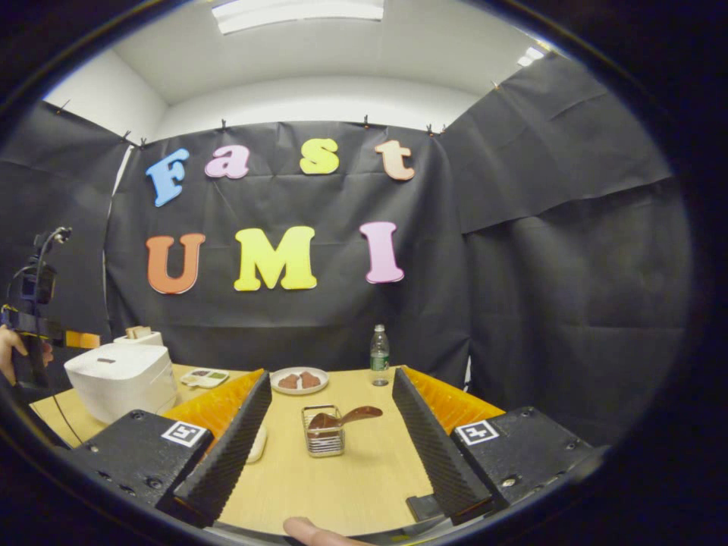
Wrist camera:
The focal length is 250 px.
nearest to cam (the spot at pixel [347, 161]|the spot at pixel [307, 436]) ... The spot at pixel [307, 436]
the spot at pixel [342, 247] distance from the spot at pixel [421, 324] ... 553 millimetres
camera-to-spot at pixel [421, 324] distance ... 1124 millimetres
the spot at pixel [428, 295] distance to camera ... 1132 millimetres
depth of the spot at pixel [424, 167] ... 1175 millimetres
depth to the spot at pixel [459, 161] ... 1109 millimetres
camera range to the spot at pixel [342, 247] ... 1074 millimetres
